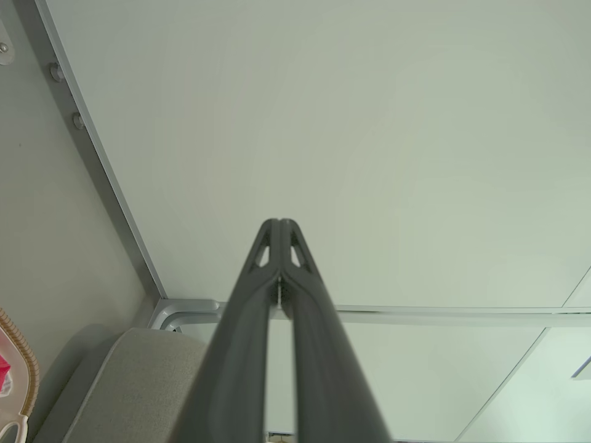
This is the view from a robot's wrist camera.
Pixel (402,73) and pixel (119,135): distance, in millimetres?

approximately 548 millimetres

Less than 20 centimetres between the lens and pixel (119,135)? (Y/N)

N

